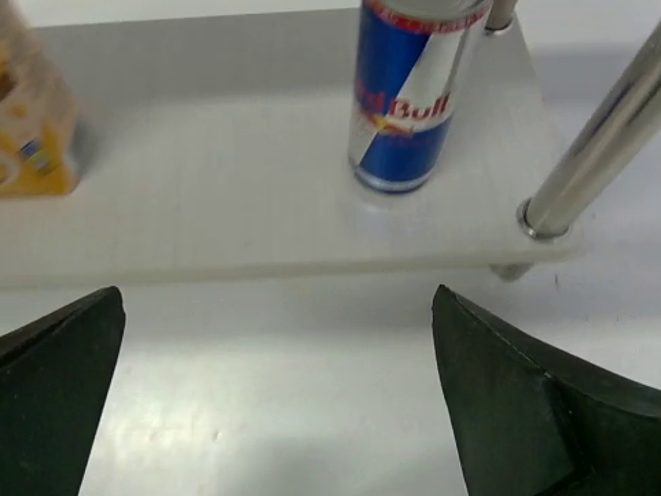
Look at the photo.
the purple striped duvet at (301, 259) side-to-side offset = No purple striped duvet in this image
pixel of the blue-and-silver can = (410, 61)
